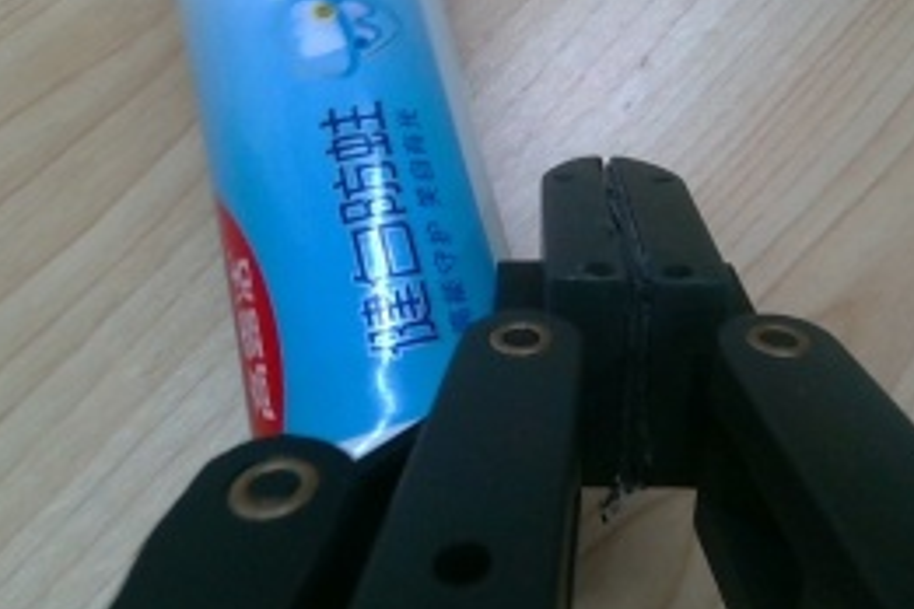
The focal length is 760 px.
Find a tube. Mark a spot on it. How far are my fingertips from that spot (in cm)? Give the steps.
Where the fingertips would meet: pixel (624, 248), depth ≈ 11.2 cm
Tube: pixel (323, 148), depth ≈ 9.3 cm
Forward = object depth − fingertip depth = 9.3 − 11.2 = -1.9 cm
Right of the fingertips ≈ -3.8 cm
Down from the fingertips ≈ -1.3 cm
Straight-line distance = √(forward² + right² + down²) = √((-1.9)² + (-3.8)² + (-1.3)²) = 4.4 cm
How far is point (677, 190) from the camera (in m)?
0.101
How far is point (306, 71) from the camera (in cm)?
9.7
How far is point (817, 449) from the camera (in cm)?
6.0
